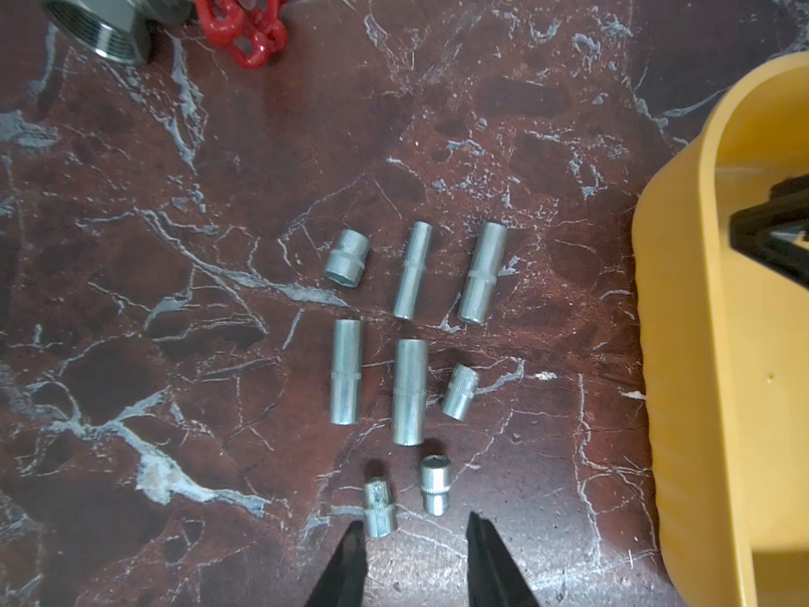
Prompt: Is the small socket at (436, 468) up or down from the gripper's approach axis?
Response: You'd move down.

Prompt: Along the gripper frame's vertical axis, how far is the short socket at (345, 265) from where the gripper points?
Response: It's 0.033 meters up in the gripper's frame.

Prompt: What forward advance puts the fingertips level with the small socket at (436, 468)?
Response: 0.067 meters more.

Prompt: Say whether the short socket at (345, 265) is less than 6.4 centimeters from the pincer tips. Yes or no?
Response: No.

